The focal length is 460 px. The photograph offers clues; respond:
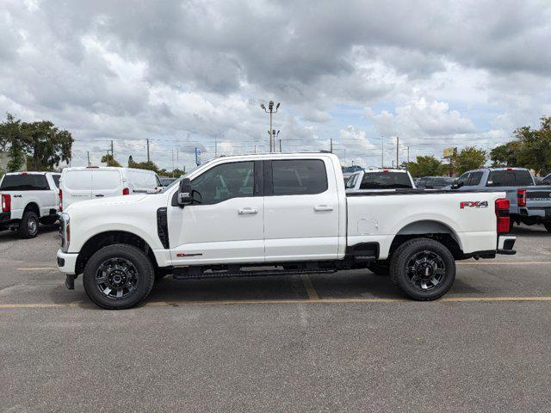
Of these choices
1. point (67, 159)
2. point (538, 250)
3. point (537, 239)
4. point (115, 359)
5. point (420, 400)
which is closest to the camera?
point (420, 400)

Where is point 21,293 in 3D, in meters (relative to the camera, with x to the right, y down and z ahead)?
(-3.60, 1.24, 6.47)

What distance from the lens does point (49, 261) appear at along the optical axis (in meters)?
9.12

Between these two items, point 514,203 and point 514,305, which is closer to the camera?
point 514,305

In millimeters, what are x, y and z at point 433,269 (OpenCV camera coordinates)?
(1977, 792, 5727)

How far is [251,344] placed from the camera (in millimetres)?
4383

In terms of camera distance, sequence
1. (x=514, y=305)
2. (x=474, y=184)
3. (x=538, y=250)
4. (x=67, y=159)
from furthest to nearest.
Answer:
1. (x=67, y=159)
2. (x=474, y=184)
3. (x=538, y=250)
4. (x=514, y=305)

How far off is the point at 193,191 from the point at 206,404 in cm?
277

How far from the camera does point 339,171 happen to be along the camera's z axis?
5793 mm

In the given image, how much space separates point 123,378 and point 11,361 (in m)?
1.15

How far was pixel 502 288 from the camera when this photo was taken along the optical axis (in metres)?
6.43

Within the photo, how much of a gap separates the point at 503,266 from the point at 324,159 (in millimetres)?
4362

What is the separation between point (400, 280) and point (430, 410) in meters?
2.61

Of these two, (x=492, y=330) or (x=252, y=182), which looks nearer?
(x=492, y=330)

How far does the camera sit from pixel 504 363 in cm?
387

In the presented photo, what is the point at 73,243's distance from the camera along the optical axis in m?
5.50

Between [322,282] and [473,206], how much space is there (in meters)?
2.43

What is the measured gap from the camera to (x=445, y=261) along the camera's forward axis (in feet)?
18.6

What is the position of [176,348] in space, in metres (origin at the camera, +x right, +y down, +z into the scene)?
(-0.93, 1.34, 4.30)

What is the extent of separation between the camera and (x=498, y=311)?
17.5 ft

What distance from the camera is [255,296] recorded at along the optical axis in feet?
20.2

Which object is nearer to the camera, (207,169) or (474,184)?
(207,169)

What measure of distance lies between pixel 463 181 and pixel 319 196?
10.6 meters
